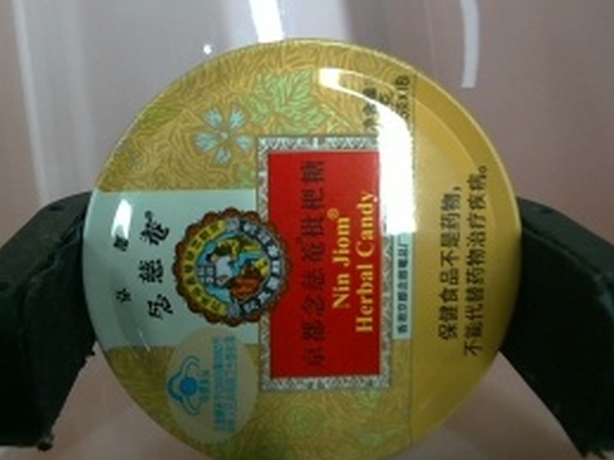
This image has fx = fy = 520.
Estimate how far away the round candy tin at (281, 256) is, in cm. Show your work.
Real size ≈ 6.9 cm
Edge pixels: (84, 256), (517, 256)
Apparent size = 517 - 84 = 433 px
Depth = focal length × real size / apparent size = 520 × 6.9 / 433 = 8.3 cm
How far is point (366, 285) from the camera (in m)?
0.081
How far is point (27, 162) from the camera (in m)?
0.193
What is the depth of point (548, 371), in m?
0.077
